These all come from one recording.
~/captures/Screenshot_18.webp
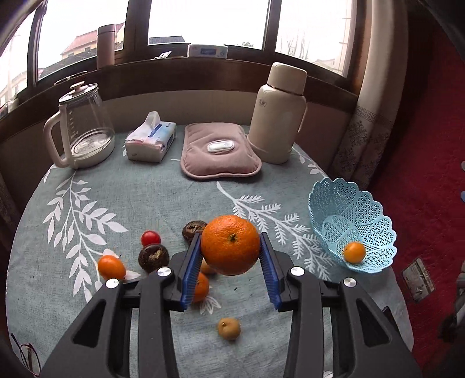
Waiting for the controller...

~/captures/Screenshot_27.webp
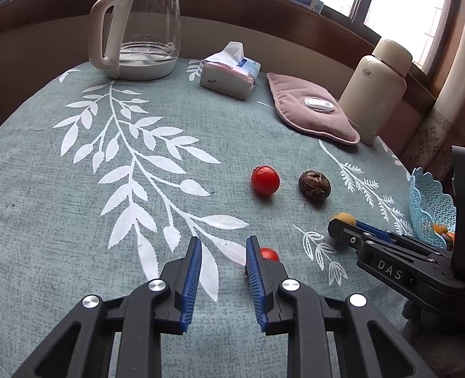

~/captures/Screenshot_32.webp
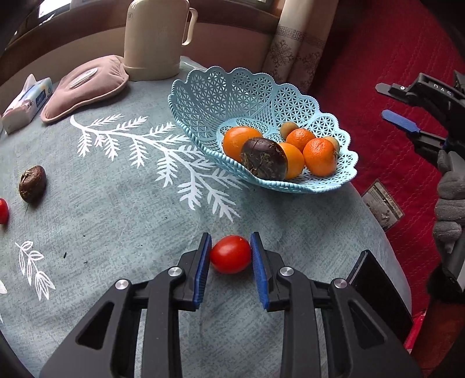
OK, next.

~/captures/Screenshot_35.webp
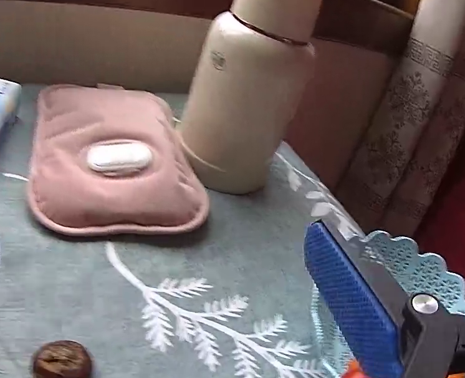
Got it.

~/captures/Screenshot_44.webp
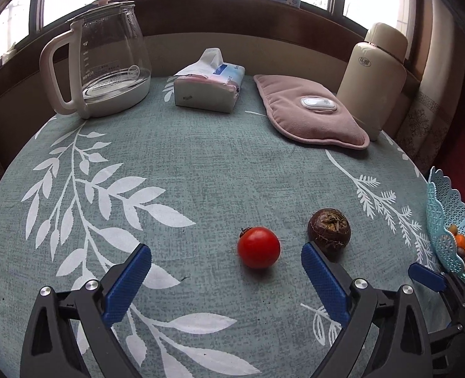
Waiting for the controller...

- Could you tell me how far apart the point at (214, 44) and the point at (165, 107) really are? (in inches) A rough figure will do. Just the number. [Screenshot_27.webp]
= 14
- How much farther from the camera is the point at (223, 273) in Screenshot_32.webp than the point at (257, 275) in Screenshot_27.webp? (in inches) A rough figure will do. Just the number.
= 1
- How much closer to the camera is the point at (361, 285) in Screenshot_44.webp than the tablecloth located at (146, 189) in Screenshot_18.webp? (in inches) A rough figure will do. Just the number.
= 10
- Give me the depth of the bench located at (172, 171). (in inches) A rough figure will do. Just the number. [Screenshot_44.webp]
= 7
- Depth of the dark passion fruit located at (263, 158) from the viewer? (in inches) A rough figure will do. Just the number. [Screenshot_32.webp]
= 5
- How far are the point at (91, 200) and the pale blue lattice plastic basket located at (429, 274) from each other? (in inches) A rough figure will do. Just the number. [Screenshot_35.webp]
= 14
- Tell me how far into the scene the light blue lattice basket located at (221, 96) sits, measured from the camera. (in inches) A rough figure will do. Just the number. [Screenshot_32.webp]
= 9
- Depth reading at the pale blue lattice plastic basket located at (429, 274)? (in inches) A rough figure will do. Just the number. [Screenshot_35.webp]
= 15
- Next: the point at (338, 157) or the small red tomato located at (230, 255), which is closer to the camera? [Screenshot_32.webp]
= small red tomato located at (230, 255)
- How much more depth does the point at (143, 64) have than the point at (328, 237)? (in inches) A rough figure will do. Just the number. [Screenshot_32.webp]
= 4
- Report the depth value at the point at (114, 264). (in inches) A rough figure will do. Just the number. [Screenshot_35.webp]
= 12
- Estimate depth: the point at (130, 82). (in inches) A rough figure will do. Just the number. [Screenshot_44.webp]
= 10
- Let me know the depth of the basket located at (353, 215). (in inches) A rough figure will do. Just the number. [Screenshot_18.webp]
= 13
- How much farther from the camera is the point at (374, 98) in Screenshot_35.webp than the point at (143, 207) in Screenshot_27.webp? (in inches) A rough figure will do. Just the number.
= 31
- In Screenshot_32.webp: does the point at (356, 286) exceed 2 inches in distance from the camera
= Yep.
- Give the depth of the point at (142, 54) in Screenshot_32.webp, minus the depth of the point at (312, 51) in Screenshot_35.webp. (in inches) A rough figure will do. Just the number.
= -6
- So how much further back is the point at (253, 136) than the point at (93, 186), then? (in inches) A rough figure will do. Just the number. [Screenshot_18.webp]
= 5
